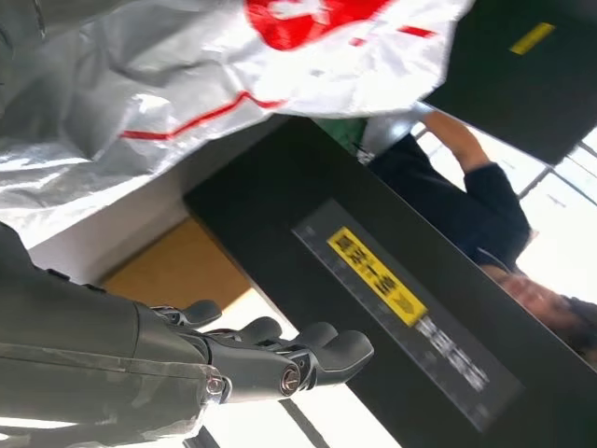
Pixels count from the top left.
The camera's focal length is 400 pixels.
**Estimate the camera's range to pixel <426, 275>. Round it.**
Roughly 34 cm.

**Estimate the camera's range to pixel <240, 160>. Round it.**
Roughly 37 cm.

**Estimate the camera's range to pixel <254, 222>. Round it.**
Roughly 35 cm.

